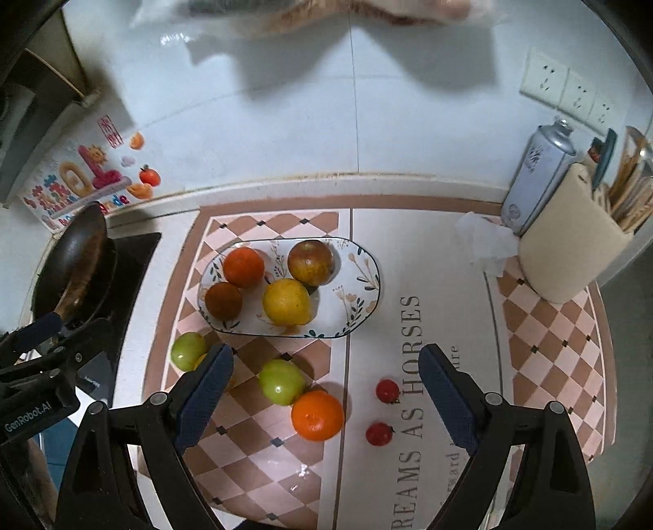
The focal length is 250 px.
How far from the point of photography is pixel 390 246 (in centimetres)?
39.3

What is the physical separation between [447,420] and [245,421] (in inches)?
11.59

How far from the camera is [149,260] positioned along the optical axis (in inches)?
17.45

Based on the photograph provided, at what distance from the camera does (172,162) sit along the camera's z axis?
0.39 meters

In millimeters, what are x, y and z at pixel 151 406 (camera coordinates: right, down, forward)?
(-58, 43, 61)

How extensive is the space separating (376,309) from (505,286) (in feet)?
0.73

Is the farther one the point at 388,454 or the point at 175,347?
the point at 175,347

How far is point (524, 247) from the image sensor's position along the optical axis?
335 mm

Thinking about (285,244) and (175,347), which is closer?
(175,347)

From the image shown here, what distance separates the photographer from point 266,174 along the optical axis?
0.44 m

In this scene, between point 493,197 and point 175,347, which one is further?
point 493,197

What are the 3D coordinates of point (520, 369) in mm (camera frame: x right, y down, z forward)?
(286, 135, 267)

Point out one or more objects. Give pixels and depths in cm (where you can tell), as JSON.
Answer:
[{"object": "brown fruit", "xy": [223, 301], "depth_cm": 31.8}, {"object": "floral oval plate", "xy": [363, 285], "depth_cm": 34.9}, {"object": "reddish apple", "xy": [311, 262], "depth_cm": 32.3}, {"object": "cream utensil holder", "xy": [571, 241]}, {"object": "spray can", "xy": [539, 171]}, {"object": "yellow fruit", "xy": [286, 302], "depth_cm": 29.8}]

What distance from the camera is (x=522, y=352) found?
0.915ft

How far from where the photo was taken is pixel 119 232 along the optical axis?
52.0 centimetres

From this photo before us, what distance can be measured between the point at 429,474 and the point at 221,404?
29.5 cm

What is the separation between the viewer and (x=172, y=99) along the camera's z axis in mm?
273

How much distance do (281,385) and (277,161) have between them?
0.36 m
